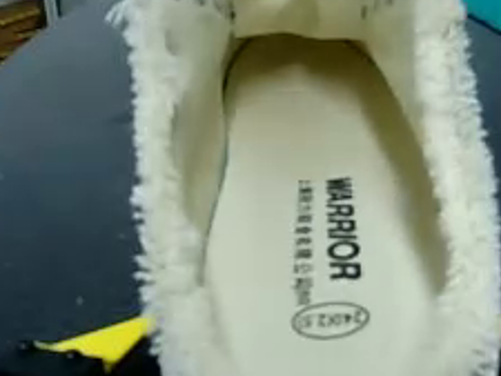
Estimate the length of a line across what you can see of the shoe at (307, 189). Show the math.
Real size ≈ 7.4 cm
Endpoints: (134, 205), (491, 172)
Apparent size = √((491 − 134)² + (205 − 172)²) = 359 px
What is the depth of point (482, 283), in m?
0.078
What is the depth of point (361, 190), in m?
0.134
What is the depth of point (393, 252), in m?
0.113
